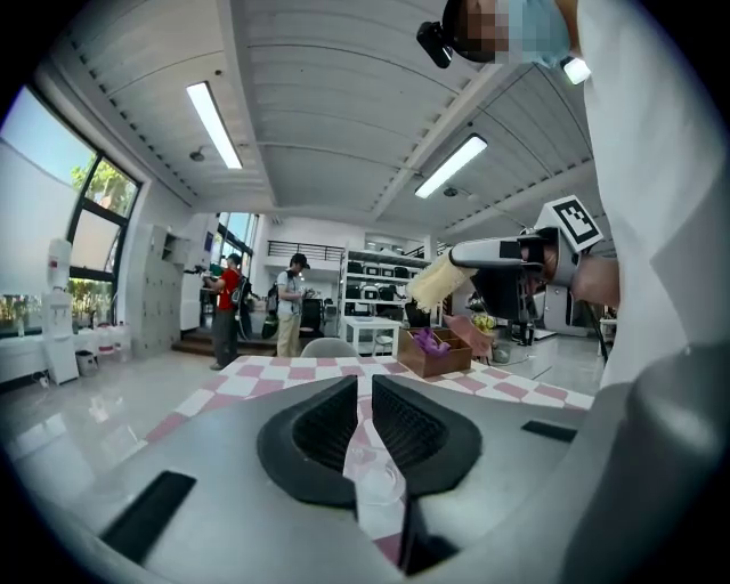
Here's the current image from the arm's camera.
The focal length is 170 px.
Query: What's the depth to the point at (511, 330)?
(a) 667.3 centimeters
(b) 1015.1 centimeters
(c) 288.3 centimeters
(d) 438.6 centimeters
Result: d
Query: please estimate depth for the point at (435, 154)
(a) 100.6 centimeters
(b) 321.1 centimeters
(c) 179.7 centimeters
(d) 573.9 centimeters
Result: c
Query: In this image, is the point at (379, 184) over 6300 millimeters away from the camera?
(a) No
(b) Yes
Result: a
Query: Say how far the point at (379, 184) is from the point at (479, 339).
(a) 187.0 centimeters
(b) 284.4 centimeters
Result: b
